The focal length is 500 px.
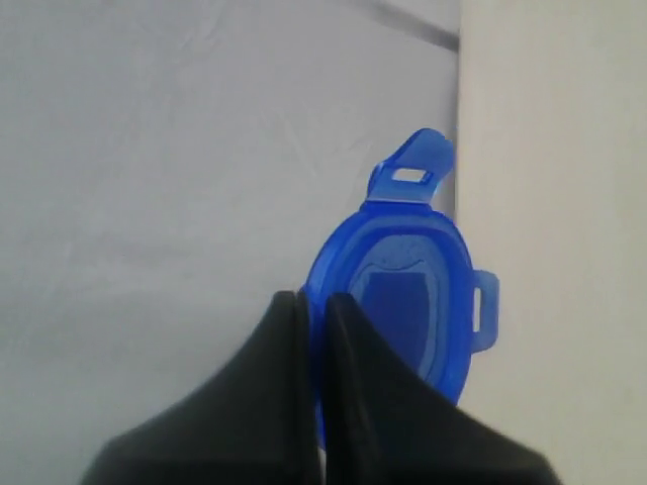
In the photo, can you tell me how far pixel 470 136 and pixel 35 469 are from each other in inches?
25.04

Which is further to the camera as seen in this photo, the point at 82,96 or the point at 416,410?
the point at 82,96

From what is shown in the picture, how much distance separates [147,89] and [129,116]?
40 millimetres

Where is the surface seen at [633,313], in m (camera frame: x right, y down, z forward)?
(0.257, 0.077, 0.415)

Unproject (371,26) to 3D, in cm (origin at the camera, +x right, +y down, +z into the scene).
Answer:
(7.2, -27.5, 71.2)

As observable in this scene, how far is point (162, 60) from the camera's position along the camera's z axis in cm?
59.5

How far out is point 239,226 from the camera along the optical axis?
0.568 m

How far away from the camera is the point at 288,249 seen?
22.78 inches

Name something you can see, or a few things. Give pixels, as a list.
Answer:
- blue lid [409, 303]

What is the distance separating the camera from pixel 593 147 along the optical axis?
497 millimetres

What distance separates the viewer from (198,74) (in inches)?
23.80

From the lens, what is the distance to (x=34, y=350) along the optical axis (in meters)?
0.468

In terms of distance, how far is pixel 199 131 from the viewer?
58.5 cm

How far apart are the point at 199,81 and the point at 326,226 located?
0.232 m

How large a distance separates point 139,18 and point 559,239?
1.758 feet

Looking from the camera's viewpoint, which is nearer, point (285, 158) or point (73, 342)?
point (73, 342)

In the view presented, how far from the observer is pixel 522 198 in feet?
1.898

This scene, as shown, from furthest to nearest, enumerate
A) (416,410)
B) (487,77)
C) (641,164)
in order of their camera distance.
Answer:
1. (487,77)
2. (641,164)
3. (416,410)
